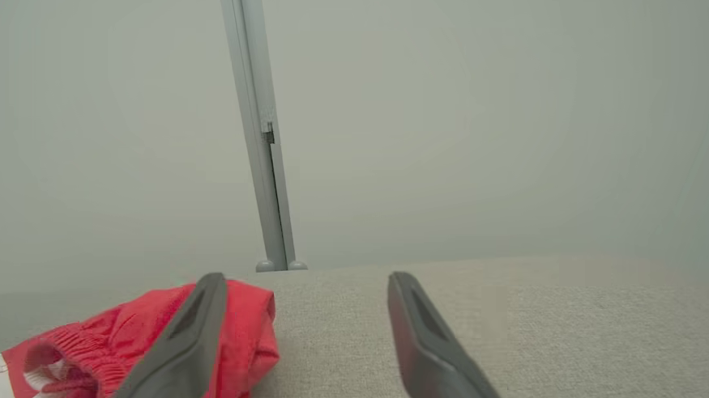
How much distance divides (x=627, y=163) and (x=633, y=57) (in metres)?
0.159

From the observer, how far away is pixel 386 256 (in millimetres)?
749

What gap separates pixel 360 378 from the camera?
10.25 inches

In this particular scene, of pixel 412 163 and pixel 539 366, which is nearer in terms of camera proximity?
pixel 539 366

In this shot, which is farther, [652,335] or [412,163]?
[412,163]

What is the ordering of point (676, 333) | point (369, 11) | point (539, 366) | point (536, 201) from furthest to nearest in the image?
1. point (536, 201)
2. point (369, 11)
3. point (676, 333)
4. point (539, 366)

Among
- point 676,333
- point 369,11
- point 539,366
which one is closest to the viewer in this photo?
point 539,366

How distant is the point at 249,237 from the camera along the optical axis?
29.62 inches

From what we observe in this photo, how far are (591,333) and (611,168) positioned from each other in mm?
478

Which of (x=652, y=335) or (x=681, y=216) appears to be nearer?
(x=652, y=335)

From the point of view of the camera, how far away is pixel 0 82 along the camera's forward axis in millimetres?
647

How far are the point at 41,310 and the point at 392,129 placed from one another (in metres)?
0.550

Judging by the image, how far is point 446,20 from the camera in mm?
636

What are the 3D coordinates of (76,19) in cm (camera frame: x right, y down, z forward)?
(-45.4, -29.7, 62.8)

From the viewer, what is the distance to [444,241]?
741 mm

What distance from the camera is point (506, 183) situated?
2.325 feet

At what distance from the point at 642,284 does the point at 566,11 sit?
0.423 meters

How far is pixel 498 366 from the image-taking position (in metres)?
0.274

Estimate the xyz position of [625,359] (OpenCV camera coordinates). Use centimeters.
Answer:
(18.2, 10.9, 28.0)

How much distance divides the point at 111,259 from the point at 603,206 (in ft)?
3.008

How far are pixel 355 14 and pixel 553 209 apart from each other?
0.455 metres

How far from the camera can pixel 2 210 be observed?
0.714 metres

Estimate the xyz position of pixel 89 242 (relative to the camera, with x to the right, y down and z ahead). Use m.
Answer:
(-0.537, 0.084, 0.741)
